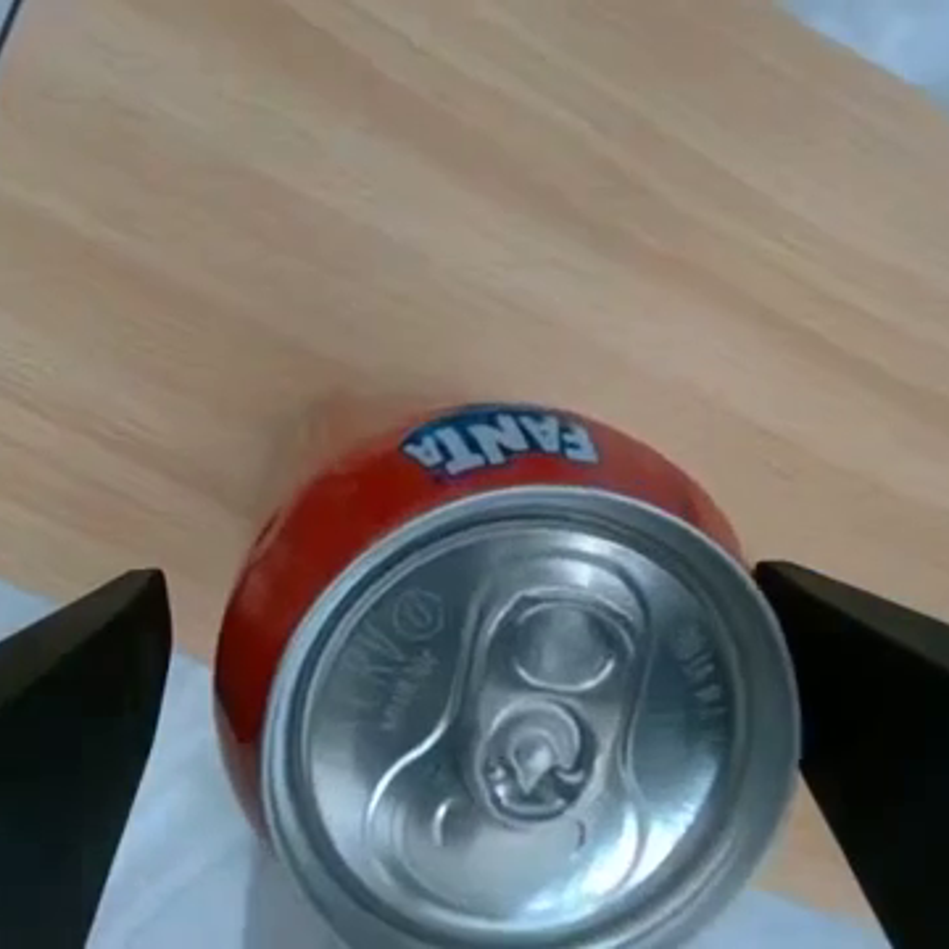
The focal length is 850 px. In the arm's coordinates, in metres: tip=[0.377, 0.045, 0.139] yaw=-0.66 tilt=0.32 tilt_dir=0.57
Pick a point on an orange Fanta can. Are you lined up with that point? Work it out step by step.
Orange Fanta can: at (510, 713)
Going straight down, the gripper lands at: (459, 620)
Offset right in the picture ≈ 0.001 m
Offset up in the picture ≈ -0.004 m
Picture right, in the arm's axes = (cos(yaw), sin(yaw)) = (cos(-0.66), sin(-0.66)) = (0.790, -0.613)
Picture up, in the arm's axes = (-sin(yaw), cos(yaw)) = (0.613, 0.790)
Move = offset right × picture right + offset up × picture up = 0.001 × (0.790, -0.613) + (-0.004) × (0.613, 0.790) = (-0.002, -0.004) m
Goal = tip + move = (0.377, 0.045) + (-0.002, -0.004) = (0.375, 0.041) m
Distance to move = √((-0.002)² + (-0.004)²) = 0.004 m
Lined up (within 0.02 m)? 0.004 < 0.02, so yes
